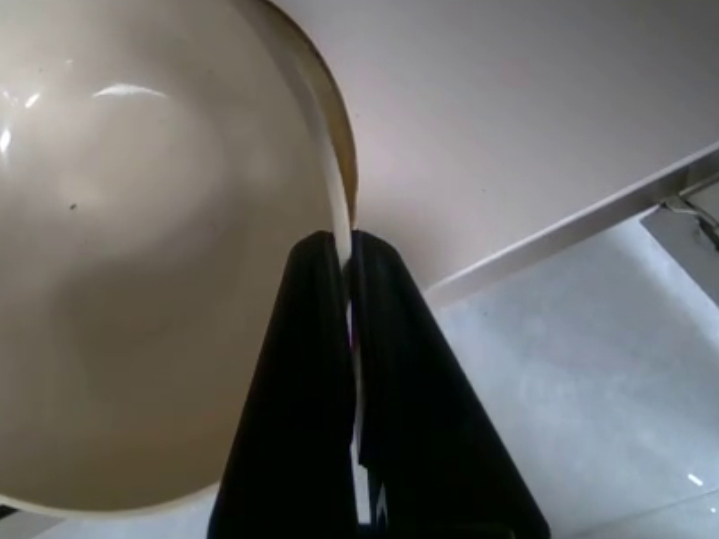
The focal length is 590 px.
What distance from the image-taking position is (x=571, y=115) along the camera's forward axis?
0.21 meters

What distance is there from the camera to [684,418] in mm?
581

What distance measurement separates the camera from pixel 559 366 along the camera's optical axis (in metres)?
0.60

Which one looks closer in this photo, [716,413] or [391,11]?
[391,11]

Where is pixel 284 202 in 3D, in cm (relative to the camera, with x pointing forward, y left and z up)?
(17.5, 2.3, 2.0)

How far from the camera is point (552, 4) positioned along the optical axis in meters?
0.21

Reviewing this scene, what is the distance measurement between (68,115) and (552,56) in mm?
168

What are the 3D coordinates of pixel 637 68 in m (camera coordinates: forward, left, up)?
(0.204, -0.093, 0.068)

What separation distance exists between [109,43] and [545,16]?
0.485ft

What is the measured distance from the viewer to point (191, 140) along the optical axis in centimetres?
18.7

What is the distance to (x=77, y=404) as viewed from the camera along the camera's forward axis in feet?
0.60

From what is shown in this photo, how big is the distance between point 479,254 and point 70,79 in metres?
0.15

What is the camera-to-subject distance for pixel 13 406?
6.99 inches

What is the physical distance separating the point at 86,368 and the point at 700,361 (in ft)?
1.86

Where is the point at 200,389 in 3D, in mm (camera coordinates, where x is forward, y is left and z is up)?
(182, 51, -39)

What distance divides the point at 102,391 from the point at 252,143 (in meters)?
0.10

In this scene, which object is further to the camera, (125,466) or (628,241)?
(628,241)

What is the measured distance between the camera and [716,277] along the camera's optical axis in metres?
0.43

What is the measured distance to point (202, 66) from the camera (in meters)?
0.17

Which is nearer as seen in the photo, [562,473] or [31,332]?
[31,332]

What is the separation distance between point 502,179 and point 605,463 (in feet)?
1.57
